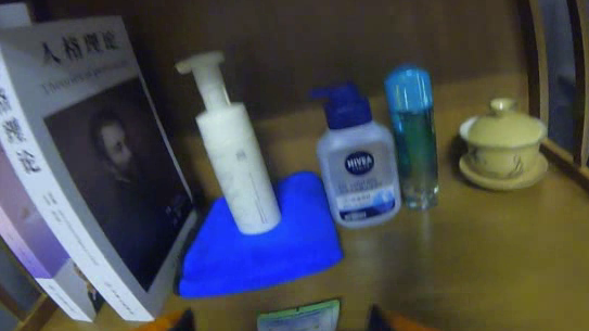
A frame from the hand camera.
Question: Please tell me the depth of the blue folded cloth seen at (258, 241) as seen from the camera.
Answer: 28.3 cm.

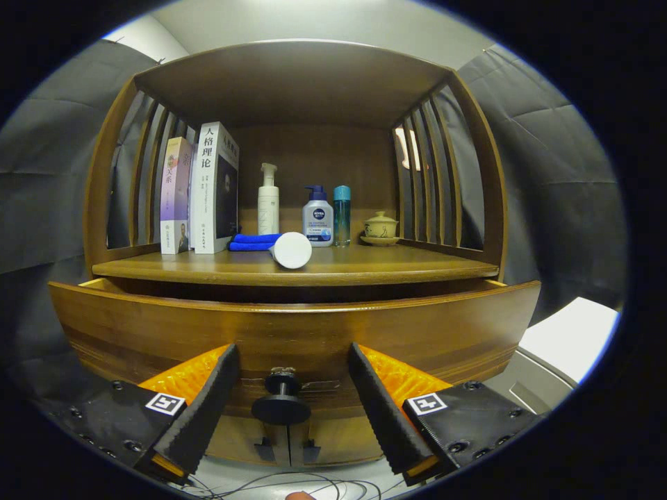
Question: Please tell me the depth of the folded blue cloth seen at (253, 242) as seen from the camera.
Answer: 36.6 cm.

